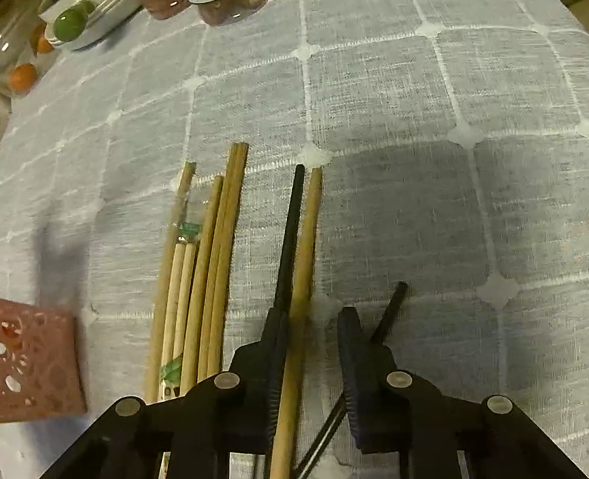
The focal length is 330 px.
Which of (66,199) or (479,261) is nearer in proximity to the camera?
(479,261)

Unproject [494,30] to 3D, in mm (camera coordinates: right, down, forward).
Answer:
(110, -118, 132)

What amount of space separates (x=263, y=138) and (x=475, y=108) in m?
0.105

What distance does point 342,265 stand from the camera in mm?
133

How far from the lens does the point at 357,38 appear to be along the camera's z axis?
158 millimetres

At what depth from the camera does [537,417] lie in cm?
9.0

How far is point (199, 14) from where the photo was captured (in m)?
0.210

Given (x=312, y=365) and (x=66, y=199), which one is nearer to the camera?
(x=312, y=365)

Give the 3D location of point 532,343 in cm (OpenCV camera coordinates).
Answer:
(9.2, 4.2, 10.0)

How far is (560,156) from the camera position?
0.361 ft

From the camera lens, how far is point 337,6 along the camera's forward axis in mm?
168

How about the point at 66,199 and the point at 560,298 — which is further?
the point at 66,199

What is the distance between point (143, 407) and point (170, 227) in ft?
0.352

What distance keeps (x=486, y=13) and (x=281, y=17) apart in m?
0.130

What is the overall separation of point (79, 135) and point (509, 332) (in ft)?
1.002

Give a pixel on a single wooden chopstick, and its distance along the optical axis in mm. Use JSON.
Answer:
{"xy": [307, 243], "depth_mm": 139}

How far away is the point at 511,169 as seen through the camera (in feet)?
0.387

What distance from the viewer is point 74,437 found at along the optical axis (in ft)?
0.511
